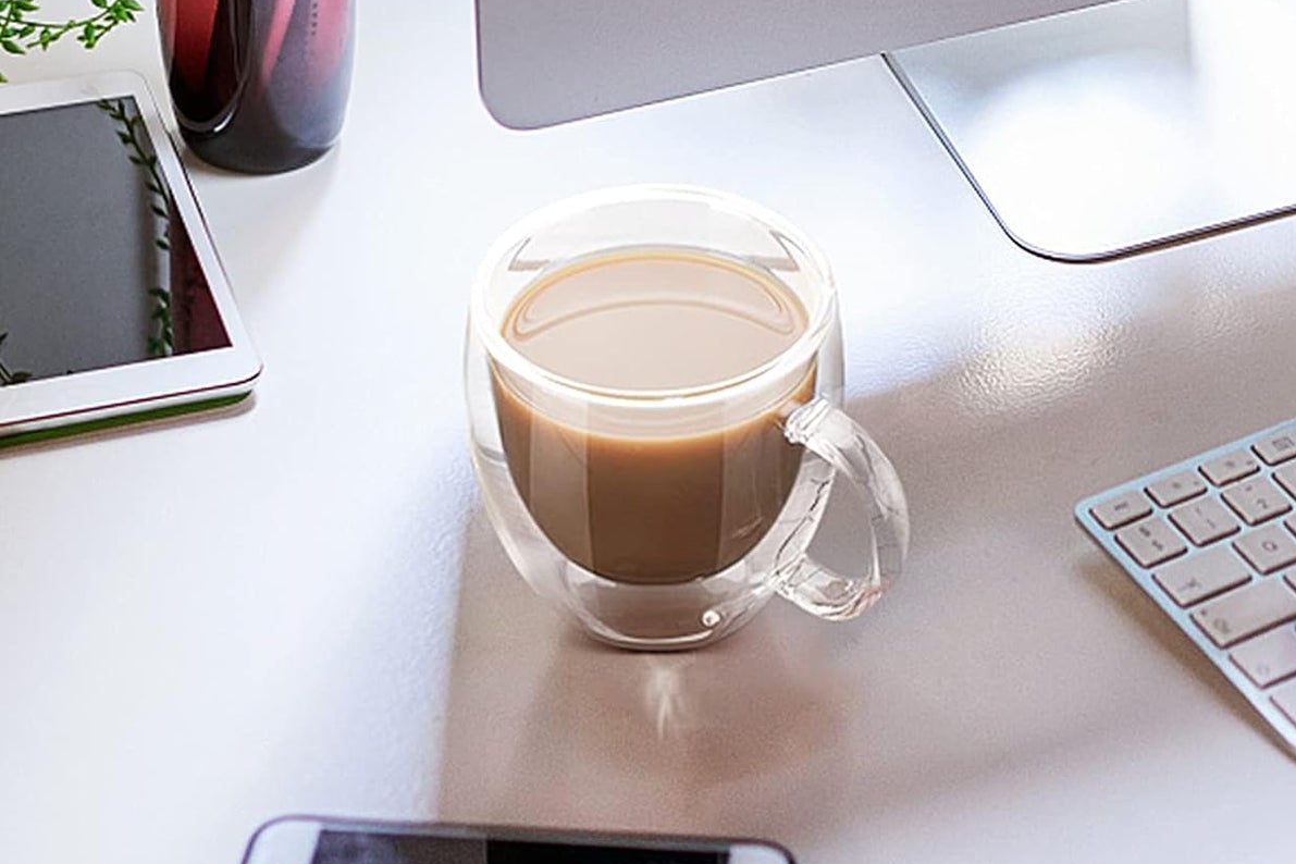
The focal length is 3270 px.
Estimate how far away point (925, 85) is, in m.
1.057
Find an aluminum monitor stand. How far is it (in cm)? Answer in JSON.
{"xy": [1161, 119], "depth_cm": 104.2}
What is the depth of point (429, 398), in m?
0.922
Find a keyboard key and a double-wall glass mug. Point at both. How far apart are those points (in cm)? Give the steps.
Keyboard key: pixel (1246, 612), depth ≈ 83.9 cm
Double-wall glass mug: pixel (670, 416), depth ≈ 80.2 cm
Difference across the image ≈ 15.5 cm
Depth difference = 83.9 − 80.2 = 3.7 cm
Total distance = √(difference across the image² + depth difference²) = √(15.5² + 3.7²) = 15.9 cm
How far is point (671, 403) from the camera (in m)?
0.800
